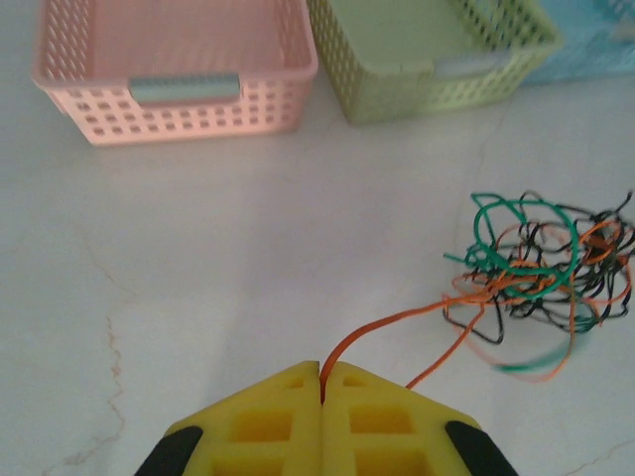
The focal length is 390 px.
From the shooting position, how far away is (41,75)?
0.905 ft

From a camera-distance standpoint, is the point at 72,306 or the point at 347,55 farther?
the point at 347,55

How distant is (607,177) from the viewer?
408 millimetres

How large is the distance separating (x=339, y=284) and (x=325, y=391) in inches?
9.80

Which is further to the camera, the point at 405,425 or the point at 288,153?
the point at 288,153

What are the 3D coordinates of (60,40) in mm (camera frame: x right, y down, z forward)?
(-214, -164, 320)

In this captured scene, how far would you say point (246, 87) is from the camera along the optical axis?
30.7cm

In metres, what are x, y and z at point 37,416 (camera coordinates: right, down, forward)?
(-0.189, 0.121, 0.260)

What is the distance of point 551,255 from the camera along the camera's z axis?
0.360 metres

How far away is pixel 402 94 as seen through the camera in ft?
1.215

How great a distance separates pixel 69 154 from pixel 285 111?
0.195 meters

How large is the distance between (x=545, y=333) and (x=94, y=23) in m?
0.524

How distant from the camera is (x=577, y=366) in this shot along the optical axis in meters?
0.320

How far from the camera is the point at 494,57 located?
353 mm

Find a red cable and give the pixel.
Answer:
(396,316)

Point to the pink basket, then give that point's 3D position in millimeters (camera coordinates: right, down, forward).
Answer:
(174,64), at (-146, -175, 392)

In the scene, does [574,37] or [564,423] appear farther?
[574,37]

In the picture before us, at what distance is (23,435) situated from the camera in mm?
255

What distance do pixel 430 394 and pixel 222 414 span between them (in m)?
0.266
